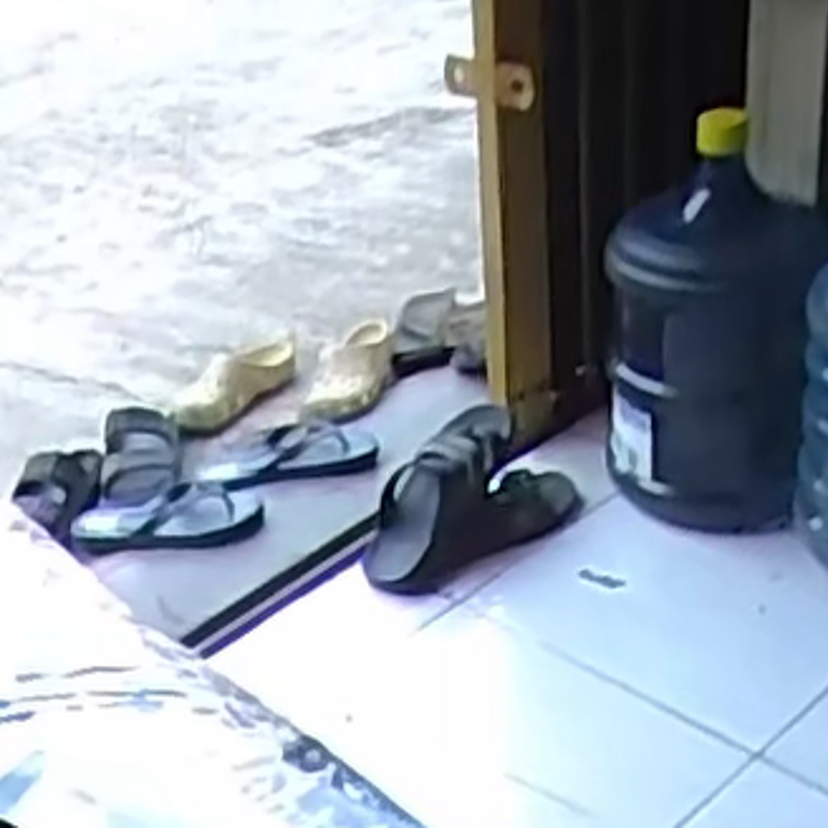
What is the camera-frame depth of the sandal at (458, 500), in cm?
185.8
